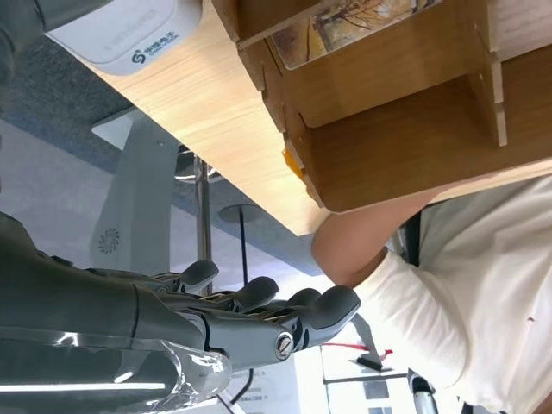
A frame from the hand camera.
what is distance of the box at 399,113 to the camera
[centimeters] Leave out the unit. 23
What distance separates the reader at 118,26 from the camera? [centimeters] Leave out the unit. 22
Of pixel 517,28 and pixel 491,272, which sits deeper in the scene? pixel 491,272
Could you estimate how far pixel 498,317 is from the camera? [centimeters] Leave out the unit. 65
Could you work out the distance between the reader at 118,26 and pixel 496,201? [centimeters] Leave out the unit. 73
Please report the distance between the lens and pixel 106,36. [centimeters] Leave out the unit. 22
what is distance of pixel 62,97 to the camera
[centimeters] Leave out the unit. 138
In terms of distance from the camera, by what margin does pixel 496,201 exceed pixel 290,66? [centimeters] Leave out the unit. 52
